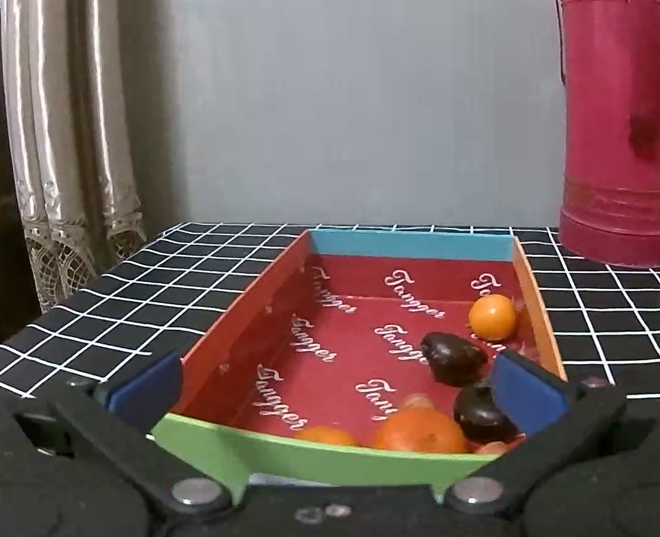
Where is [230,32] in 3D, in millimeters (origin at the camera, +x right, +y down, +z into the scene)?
(-138, -322, 586)

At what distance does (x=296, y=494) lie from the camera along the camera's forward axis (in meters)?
0.06

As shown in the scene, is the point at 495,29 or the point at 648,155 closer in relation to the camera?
the point at 648,155

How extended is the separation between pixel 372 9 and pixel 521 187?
0.959 ft

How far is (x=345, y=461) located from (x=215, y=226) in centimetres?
51.5

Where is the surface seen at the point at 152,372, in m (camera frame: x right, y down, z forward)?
(-0.046, 0.027, 0.116)

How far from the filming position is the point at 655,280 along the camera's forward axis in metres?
0.37

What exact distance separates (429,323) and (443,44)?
1.199 ft

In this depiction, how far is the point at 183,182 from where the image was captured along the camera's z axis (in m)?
0.68

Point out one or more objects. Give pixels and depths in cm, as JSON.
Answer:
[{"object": "tray", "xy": [287, 454], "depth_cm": 16.0}]

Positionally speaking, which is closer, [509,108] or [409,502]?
[409,502]

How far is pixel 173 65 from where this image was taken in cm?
62.3

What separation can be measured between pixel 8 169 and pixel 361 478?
0.74 metres

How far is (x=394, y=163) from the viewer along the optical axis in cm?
59.1

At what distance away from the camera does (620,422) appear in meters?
0.08

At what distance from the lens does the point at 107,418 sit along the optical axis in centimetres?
7.9

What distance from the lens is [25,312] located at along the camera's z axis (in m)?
0.66

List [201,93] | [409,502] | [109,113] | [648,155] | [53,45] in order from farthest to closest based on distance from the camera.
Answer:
[201,93] → [109,113] → [53,45] → [648,155] → [409,502]
